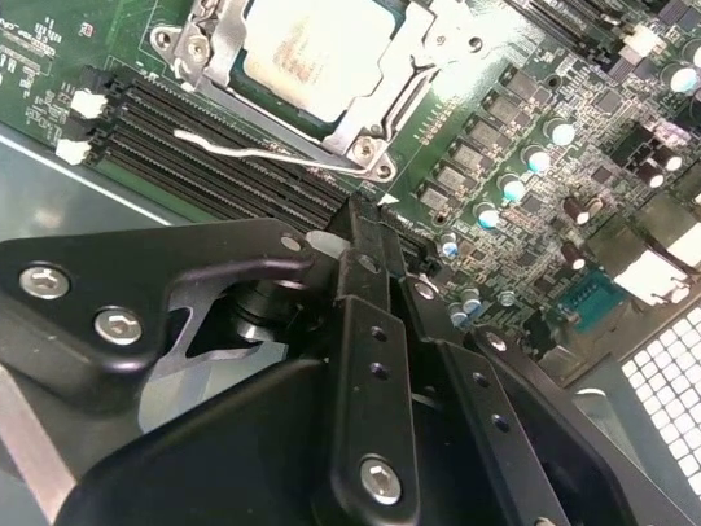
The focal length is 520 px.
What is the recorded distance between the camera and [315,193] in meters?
0.21

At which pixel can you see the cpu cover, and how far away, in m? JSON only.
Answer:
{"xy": [428, 44], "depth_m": 0.174}

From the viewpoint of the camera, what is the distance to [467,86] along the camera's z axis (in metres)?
0.19

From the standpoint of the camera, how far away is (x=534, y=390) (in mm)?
106

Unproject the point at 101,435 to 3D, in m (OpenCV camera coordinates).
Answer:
(-0.032, 0.022, 0.065)

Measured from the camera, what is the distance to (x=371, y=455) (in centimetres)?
6.6

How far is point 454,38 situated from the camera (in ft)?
0.57

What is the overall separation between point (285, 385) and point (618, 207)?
18.2 centimetres

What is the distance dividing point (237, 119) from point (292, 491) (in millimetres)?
157

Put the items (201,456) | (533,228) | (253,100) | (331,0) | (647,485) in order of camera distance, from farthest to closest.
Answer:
(533,228), (253,100), (331,0), (647,485), (201,456)

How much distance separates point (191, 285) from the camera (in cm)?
8.7

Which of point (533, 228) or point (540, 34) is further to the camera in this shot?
point (533, 228)

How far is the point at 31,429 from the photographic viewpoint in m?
0.06

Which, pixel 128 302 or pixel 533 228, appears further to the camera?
pixel 533 228

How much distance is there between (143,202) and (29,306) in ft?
0.51

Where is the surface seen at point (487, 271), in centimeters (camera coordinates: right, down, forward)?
(6.0, 0.4, 22.9)

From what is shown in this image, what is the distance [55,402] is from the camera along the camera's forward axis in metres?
0.07
